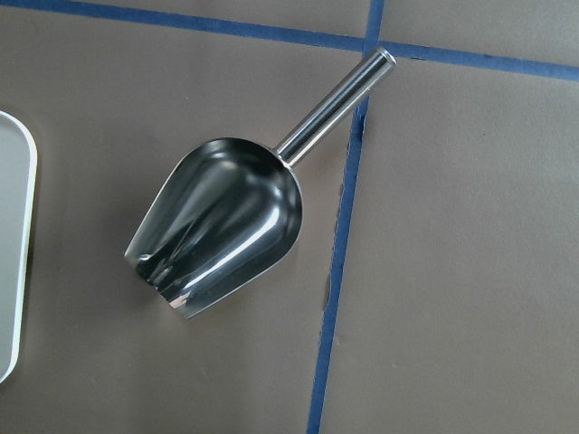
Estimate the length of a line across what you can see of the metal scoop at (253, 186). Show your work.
True span ≈ 23.7 cm
Edge pixels: (154, 286), (387, 53)
Apparent span = √((387 - 154)² + (286 - 53)²) = 330 px
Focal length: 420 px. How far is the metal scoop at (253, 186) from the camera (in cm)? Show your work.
Distance = focal length · true span / apparent span = 420 · 23.7 / 330 = 30.2 cm
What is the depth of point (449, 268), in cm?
32.7
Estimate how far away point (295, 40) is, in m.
0.32
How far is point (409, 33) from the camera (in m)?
0.32
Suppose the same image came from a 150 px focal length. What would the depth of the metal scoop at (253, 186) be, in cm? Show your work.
Distance = focal length · true span / apparent span = 150 · 23.7 / 330 = 10.8 cm
